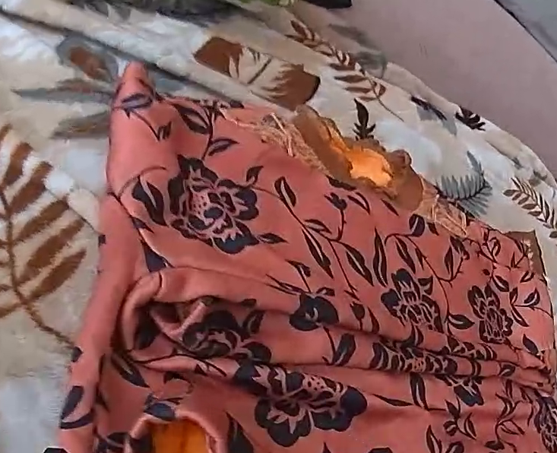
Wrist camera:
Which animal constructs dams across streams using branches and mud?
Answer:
The beaver.
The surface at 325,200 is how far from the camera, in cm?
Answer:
Close to 34.5 cm.
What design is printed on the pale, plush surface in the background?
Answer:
It bears a print of leaves and fern-like fronds in brown and grey.
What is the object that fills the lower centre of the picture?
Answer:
It is a piece of fabric that appears to be a garment.
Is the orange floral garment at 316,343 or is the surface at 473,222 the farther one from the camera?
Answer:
Probably the surface at 473,222.
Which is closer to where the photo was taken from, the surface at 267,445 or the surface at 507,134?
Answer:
That would be the surface at 267,445.
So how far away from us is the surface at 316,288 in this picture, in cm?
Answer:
Its depth is about 26.8 cm.
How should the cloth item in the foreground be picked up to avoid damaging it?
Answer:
Grip a fold gently, without pulling hard.
